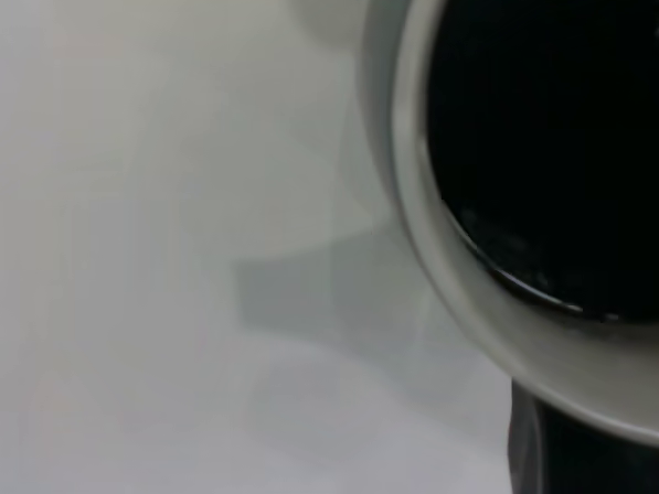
Input: More than 30 centimetres between the camera and the surface at x=343, y=366? Reply YES or NO.
Output: NO
Input: What's the camera depth reading for the surface at x=65, y=165, in cm?
Output: approx. 21.1 centimetres
Input: distance from camera to the surface at x=106, y=328, in cm?
Output: approx. 22.8 centimetres
Input: Where along the depth axis is the surface at x=368, y=147, counting from the camera, in cm?
Output: approx. 19.6 centimetres
Input: What's the z-distance of the surface at x=17, y=139 from the camera, in cm?
Output: approx. 21.0 centimetres
Input: The surface at x=112, y=95 — depth, in cm?
Output: approx. 19.8 centimetres
